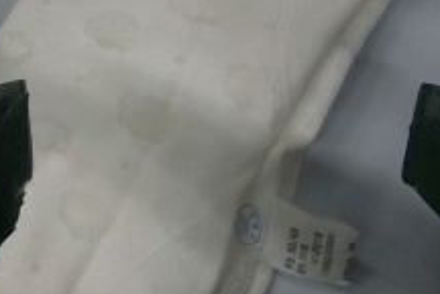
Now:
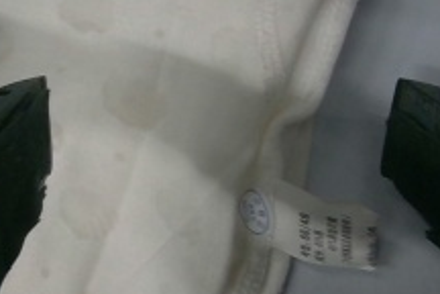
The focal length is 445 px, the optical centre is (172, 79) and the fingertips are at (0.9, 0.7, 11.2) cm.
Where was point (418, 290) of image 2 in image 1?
out of view
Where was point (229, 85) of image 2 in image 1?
[239, 111]
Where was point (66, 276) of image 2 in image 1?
[56, 273]
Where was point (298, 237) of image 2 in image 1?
[285, 250]
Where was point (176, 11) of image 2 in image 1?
[197, 42]
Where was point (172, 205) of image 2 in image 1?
[171, 212]
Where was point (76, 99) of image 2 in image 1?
[91, 107]
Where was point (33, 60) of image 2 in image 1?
[53, 66]
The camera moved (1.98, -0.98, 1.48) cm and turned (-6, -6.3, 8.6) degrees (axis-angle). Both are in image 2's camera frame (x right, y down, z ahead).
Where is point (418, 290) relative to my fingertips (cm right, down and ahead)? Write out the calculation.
Match in image 1: out of view, so can't triangulate
Depth by eye ≈ 10.0 cm
Right of the camera = (x - centre x) · depth / focal length = (418 - 172) · 10.0 / 445 = 5.5 cm
Down from the camera = (y - centre y) · depth / focal length = (290 - 79) · 10.0 / 445 = 4.7 cm
From the fingertips = (right, down, depth) - fingertips = (5.5, 4.7, 10.0) - (0.9, 0.7, 11.2) = (4.6, 4.0, -1.2) cm
Is that point where the fingertips would close? no
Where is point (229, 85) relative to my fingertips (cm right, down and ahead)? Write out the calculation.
Match in image 1: (239, 111)
Lens distortion: small
Without the rotation = (239, 111) rotated by (6, 6.3, -8.6) degrees = (291, 50)
Disparity in x = 291 - 229 = 62 px
Pixels from centre = 291 - 172 = 119 px
Depth = (focal length · move right - pixels from centre · move ahead) / disparity = (445 · 1.98 - 119 · 1.48) / 62 = (881.1 - 176.12) / 62 = 704.98 / 62 = 11.4 cm
Right of the camera = (x - centre x) · depth / focal length = (229 - 172) · 11.4 / 445 = 1.5 cm
Down from the camera = (y - centre y) · depth / focal length = (85 - 79) · 11.4 / 445 = 0.2 cm
From the fingertips = (right, down, depth) - fingertips = (1.5, 0.2, 11.4) - (0.9, 0.7, 11.2) = (0.6, -0.5, 0.2) cm
Is that point where the fingertips would close? yes
